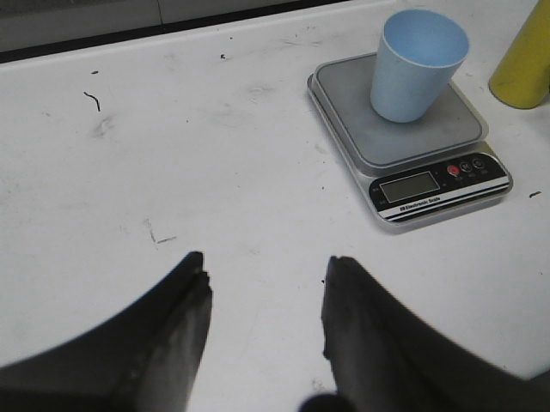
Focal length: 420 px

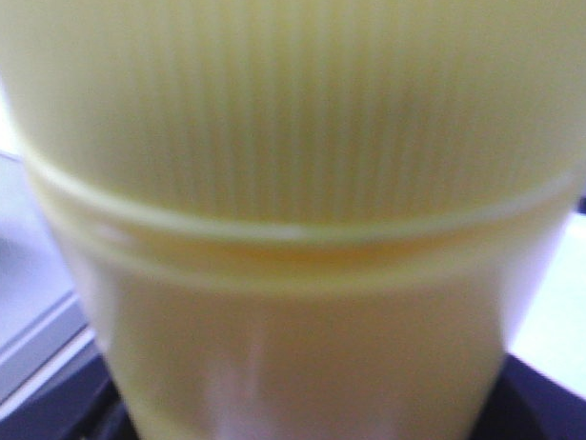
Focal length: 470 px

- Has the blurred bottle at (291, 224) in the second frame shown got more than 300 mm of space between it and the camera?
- no
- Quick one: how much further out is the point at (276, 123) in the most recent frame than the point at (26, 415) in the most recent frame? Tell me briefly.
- Roughly 44 mm farther from the camera.
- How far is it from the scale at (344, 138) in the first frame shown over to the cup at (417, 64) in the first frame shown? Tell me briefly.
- Roughly 99 mm in a straight line.
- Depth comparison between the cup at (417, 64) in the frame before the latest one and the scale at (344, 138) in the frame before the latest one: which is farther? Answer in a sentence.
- That would be the scale.
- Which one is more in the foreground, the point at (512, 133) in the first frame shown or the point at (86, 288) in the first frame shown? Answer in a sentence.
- That's the point at (86, 288) in the first frame shown.
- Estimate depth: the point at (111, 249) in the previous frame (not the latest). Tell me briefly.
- Roughly 368 mm from the viewpoint.
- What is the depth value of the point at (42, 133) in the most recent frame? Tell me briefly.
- Roughly 136 mm.
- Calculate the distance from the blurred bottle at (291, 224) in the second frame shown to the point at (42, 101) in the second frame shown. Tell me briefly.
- Roughly 77 mm.
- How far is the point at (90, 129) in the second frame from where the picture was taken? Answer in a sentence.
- It's roughly 127 mm from the lens.
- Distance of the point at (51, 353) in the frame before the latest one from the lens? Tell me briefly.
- Estimated at 69 mm.
